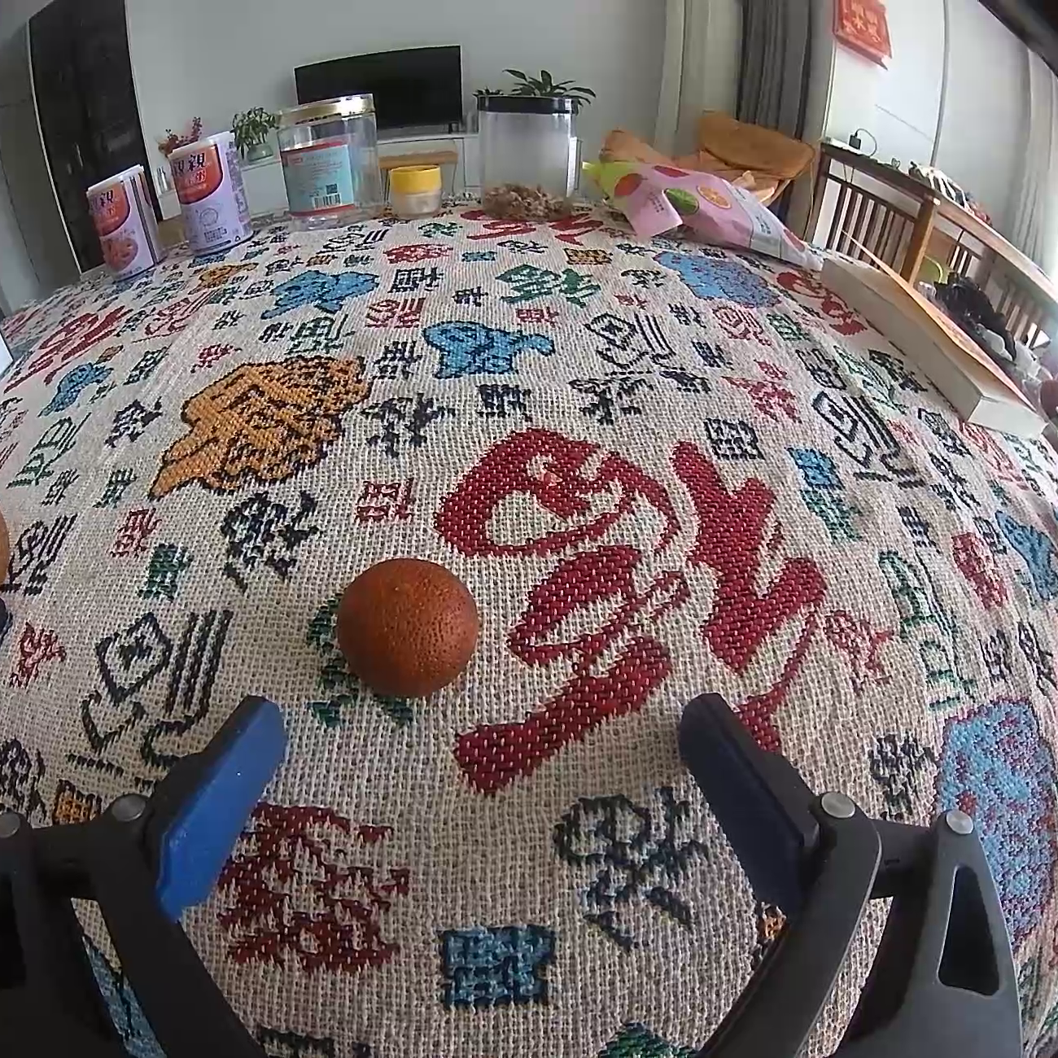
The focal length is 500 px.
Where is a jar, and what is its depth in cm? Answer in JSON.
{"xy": [328, 141], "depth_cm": 29.5}
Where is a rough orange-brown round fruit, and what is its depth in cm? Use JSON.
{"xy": [409, 622], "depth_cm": 10.6}
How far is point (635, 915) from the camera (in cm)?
8.3
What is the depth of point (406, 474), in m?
0.162
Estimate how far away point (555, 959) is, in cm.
7.8
